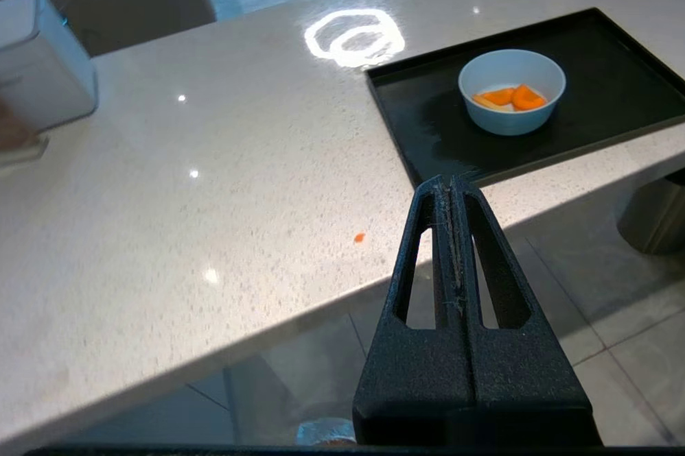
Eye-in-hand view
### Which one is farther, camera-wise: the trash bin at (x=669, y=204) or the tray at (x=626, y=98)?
the trash bin

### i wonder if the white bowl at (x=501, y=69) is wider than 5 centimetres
yes

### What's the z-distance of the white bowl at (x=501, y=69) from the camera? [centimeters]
56.8 centimetres

